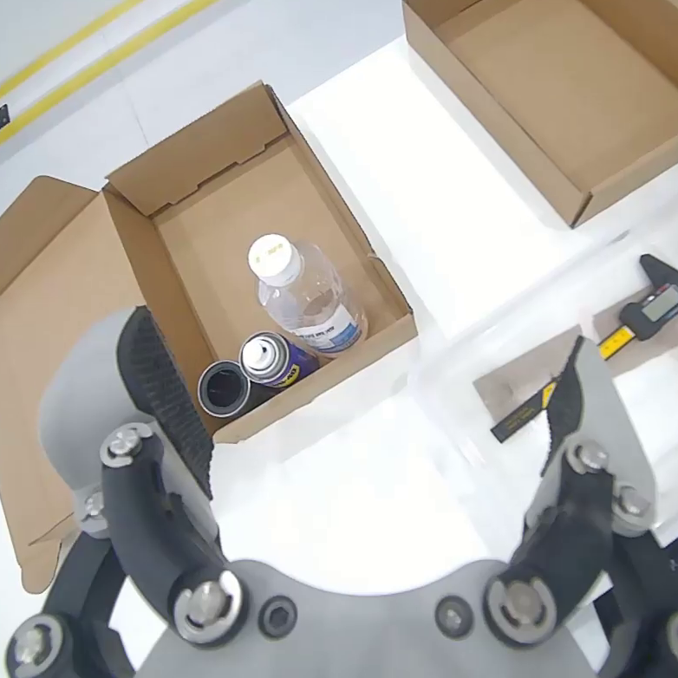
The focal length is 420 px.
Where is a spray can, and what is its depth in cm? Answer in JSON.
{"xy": [273, 360], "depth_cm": 33.2}
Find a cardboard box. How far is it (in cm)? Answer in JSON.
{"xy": [608, 35], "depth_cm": 47.0}
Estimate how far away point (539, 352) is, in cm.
40.1
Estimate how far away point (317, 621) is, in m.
0.06
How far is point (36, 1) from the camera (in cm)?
158.3
